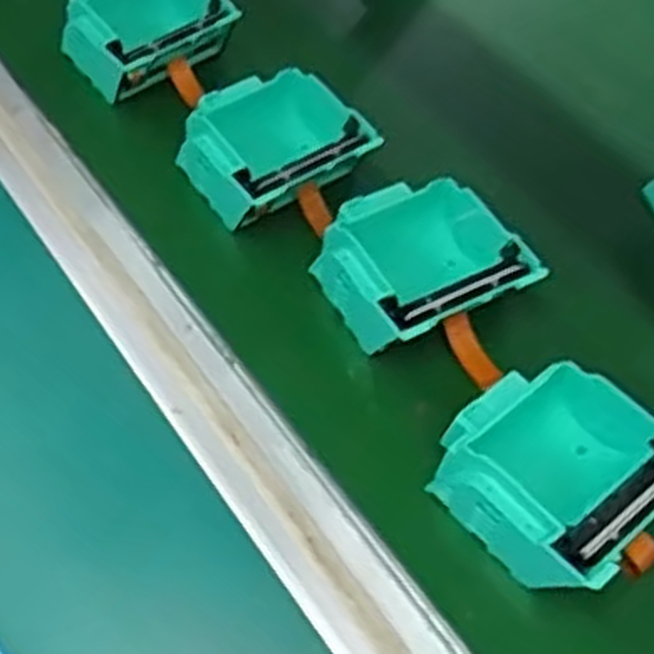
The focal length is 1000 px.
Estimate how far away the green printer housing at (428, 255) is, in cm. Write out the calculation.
Opposite edges: (323, 295), (497, 216)
Real size: about 8.5 cm
Size in pixels = sqrt((497 - 323)^2 + (295 - 216)^2) = 191 px
Distance = focal length * real size / size in pixels = 1000 * 8.5 / 191 = 44.5 cm
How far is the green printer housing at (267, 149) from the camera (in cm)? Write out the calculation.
Opposite edges: (196, 190), (354, 109)
Real size: about 8.7 cm
Size in pixels = sqrt((354 - 196)^2 + (190 - 109)^2) = 178 px
Distance = focal length * real size / size in pixels = 1000 * 8.7 / 178 = 48.9 cm
